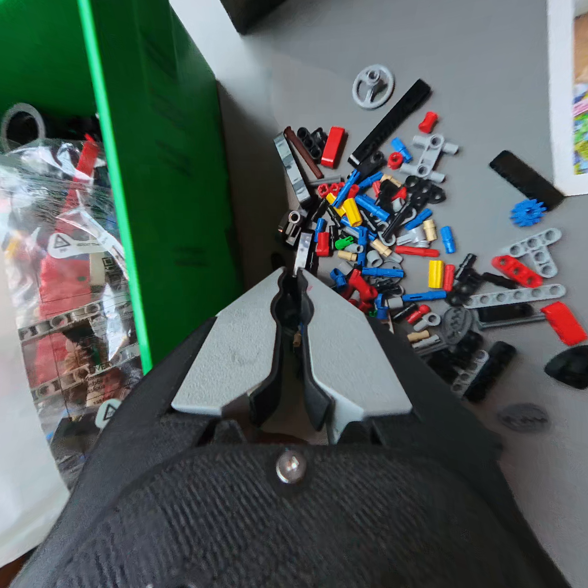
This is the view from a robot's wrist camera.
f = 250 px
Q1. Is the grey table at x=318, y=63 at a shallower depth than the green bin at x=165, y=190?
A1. No

